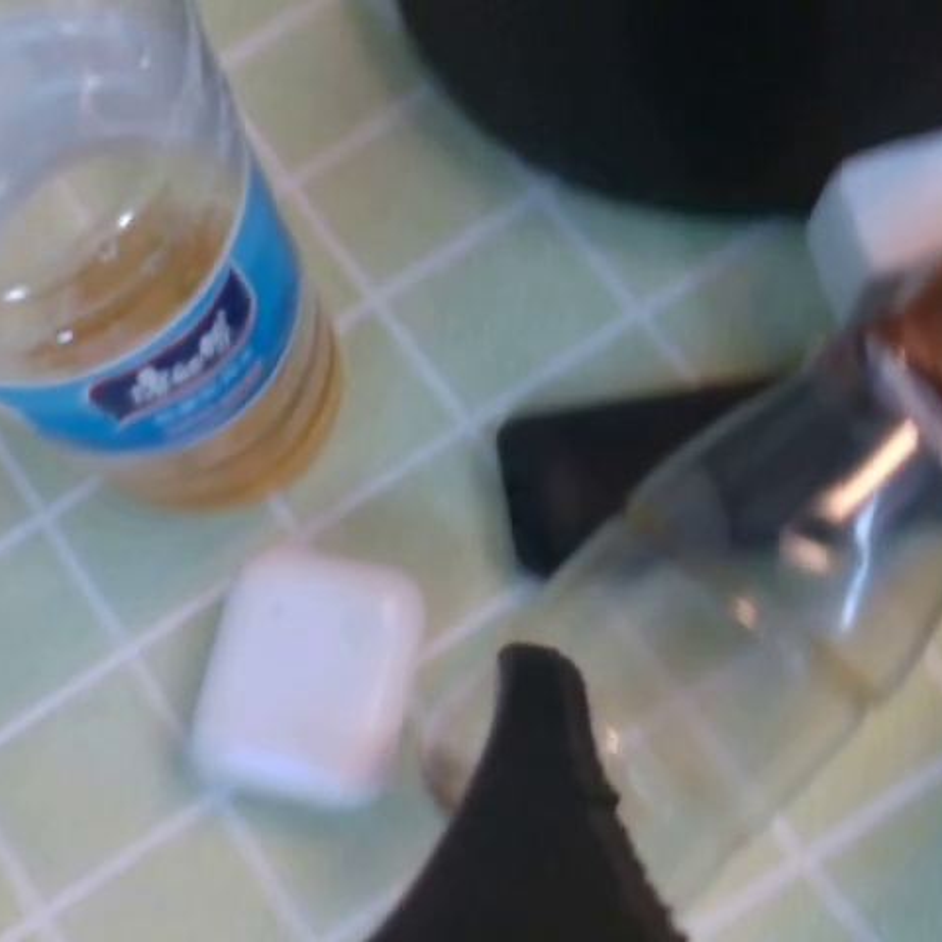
To bring the white block @ (299, 717) to the bottle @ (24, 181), should the robot move it toward the left or the right side of the image?
left
relative to the camera, is the bottle farther or closer than the white block @ (299, 717)?
closer
From this view, does the white block @ (299, 717) appear narrower than 6 cm? Answer yes or no.
yes
Toward the bottle, does the white block @ (299, 717) need to move up or down in the image?
up
